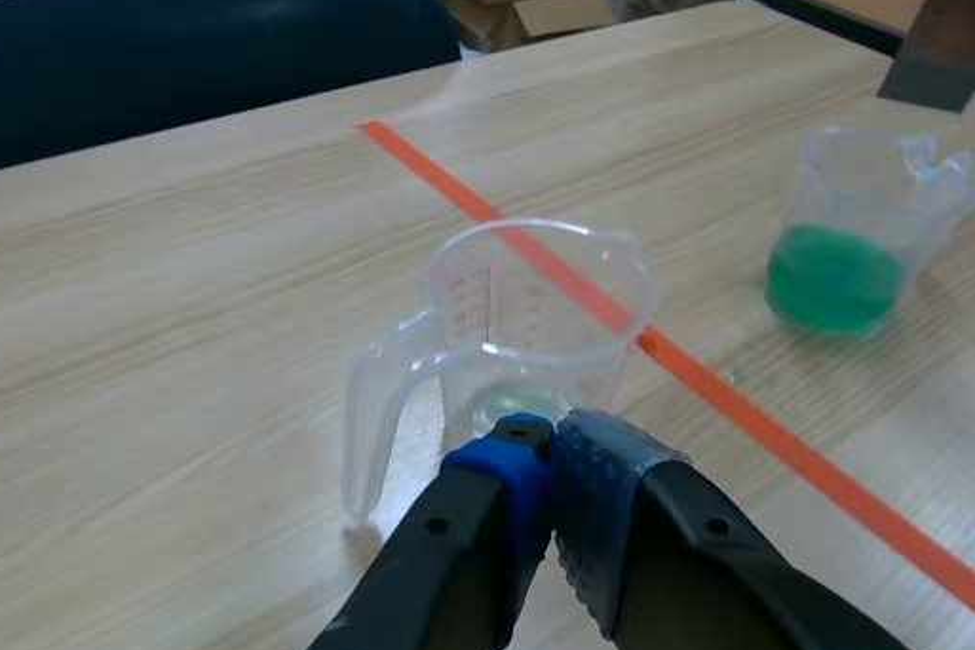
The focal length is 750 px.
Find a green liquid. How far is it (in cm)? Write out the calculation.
Position in the image: (835, 280)
Opposite edges: (772, 256), (893, 305)
Apparent size = sqrt((893 - 772)^2 + (305 - 256)^2) = 131 px
Physical size ≈ 7.2 cm
Depth = focal length * physical size / apparent size = 750 * 7.2 / 131 = 41.2 cm
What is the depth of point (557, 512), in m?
0.111
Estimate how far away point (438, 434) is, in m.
0.358
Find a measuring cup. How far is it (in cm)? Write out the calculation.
Position in the image: (525, 369)
Opposite edges: (346, 406), (645, 269)
Apparent size = sqrt((645 - 346)^2 + (406 - 269)^2) = 329 px
Physical size ≈ 13.5 cm
Depth = focal length * physical size / apparent size = 750 * 13.5 / 329 = 30.8 cm
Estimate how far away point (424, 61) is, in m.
0.664
